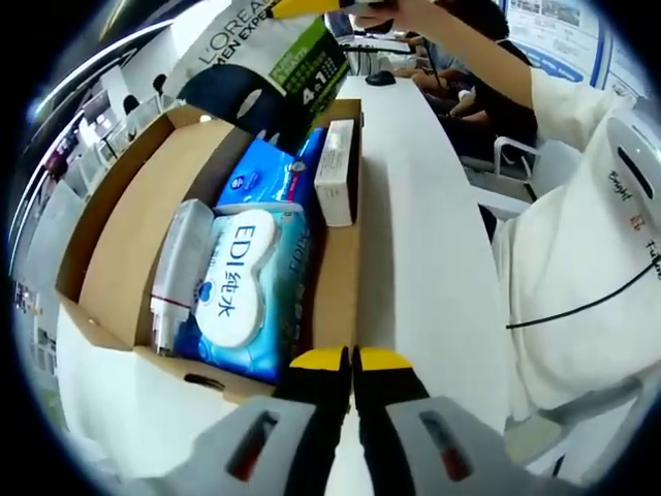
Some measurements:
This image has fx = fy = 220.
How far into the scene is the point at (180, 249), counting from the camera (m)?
0.123
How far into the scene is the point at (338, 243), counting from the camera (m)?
0.216
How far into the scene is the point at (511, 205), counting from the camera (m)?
0.359
